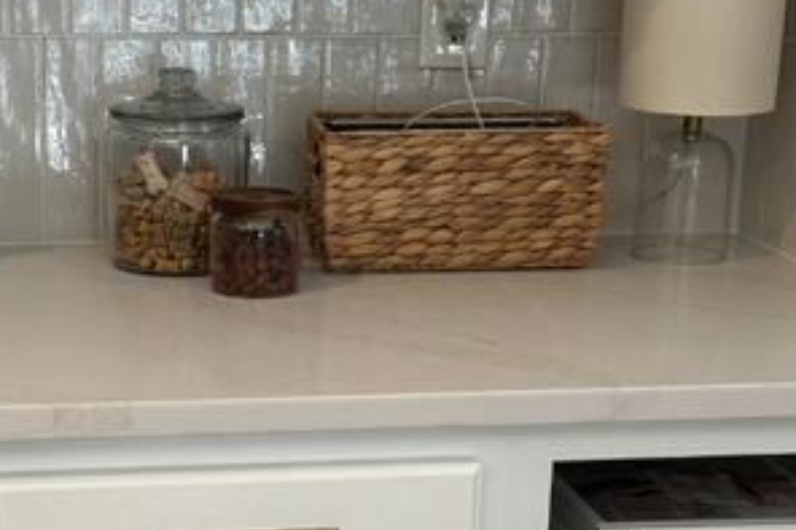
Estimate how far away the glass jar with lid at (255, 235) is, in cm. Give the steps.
Edge pixels: (256, 186), (256, 298)
True span ~ 10.6 cm
Span in pixels = 298 - 186 = 112 px
Focal length ~ 1720 px
Distance = focal length * true span / span in pixels = 1720 * 10.6 / 112 = 162.8 cm
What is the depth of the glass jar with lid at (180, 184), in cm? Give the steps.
Edge pixels: (176, 66), (185, 276)
True span ~ 21.3 cm
Span in pixels = sqrt((185 - 176)**2 + (276 - 66)**2) = 210 px
Distance = focal length * true span / span in pixels = 1720 * 21.3 / 210 = 174.5 cm
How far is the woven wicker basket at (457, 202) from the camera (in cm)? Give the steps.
Edge pixels: (304, 192), (604, 190)
True span ~ 30.4 cm
Span in pixels = sqrt((604 - 304)**2 + (192 - 190)**2) = 300 px
Distance = focal length * true span / span in pixels = 1720 * 30.4 / 300 = 174.3 cm
